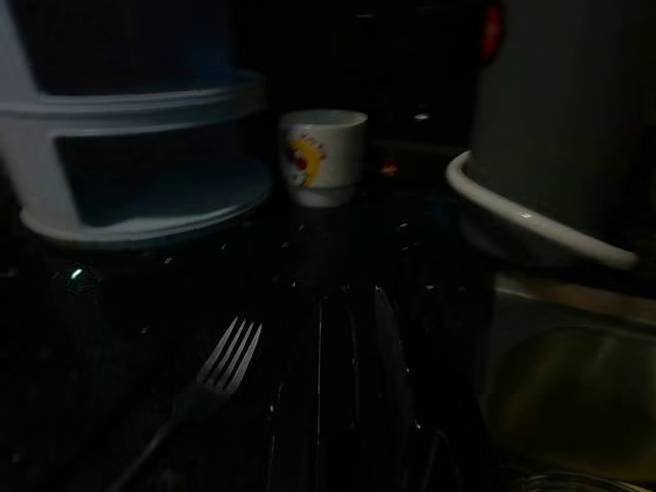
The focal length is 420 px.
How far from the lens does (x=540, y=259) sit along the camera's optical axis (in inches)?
12.21

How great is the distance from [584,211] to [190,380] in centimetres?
28.3

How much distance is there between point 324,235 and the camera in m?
0.364

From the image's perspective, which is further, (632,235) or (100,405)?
(632,235)

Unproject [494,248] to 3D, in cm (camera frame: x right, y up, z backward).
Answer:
(13.6, -0.8, -32.9)

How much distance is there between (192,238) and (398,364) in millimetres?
309

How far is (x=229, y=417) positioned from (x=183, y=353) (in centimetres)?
5.5

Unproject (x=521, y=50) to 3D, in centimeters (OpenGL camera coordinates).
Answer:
(12.8, 12.3, -26.6)

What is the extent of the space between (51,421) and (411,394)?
0.630 feet

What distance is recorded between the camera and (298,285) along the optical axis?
0.962 ft

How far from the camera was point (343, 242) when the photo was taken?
0.352 m

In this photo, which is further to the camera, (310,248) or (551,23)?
(310,248)

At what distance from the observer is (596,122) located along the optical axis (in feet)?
0.861

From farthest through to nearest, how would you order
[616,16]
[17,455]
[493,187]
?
[493,187] → [616,16] → [17,455]

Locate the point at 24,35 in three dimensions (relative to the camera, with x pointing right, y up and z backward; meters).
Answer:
(-0.194, 0.131, -0.264)

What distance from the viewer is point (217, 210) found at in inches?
14.42

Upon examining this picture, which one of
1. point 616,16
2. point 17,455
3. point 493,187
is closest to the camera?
point 17,455

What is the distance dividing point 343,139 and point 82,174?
0.726 feet

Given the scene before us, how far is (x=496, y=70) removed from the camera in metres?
0.285

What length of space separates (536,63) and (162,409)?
0.297 metres

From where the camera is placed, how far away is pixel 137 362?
22.1 centimetres

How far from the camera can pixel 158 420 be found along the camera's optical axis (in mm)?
187

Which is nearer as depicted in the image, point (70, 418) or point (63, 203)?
point (70, 418)
